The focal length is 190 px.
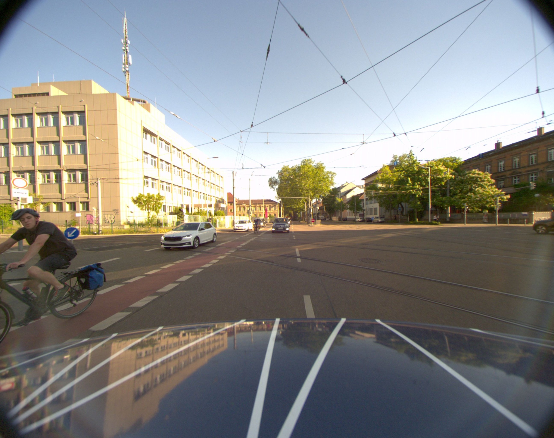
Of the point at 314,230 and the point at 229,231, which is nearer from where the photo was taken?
the point at 314,230

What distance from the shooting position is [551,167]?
3495 centimetres

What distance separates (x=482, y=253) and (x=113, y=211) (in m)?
42.2

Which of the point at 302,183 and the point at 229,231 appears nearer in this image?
the point at 229,231

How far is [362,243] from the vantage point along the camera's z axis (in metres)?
11.1

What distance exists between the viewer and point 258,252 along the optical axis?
940 centimetres

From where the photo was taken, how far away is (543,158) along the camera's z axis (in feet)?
118

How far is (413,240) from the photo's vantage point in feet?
40.7

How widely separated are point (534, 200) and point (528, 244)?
3869cm

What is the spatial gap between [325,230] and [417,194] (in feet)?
82.6

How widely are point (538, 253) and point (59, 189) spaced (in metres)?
52.4

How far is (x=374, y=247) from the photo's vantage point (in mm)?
9675

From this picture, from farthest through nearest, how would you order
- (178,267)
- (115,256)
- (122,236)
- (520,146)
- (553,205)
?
1. (520,146)
2. (553,205)
3. (122,236)
4. (115,256)
5. (178,267)

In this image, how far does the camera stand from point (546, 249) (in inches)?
331

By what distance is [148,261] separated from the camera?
318 inches

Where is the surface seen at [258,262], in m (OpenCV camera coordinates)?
(-0.77, 1.57, 7.50)

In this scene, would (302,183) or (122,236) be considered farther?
(302,183)

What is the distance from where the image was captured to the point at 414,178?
35.5 m

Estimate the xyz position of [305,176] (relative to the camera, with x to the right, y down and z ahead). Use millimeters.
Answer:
(7127, -11292, 49727)

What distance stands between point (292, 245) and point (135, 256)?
7748 mm

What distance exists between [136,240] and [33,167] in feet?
112

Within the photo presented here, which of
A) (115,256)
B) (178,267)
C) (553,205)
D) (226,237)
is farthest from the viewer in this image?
(553,205)

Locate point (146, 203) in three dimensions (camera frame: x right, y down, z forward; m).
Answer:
(-16.63, -2.25, 24.58)
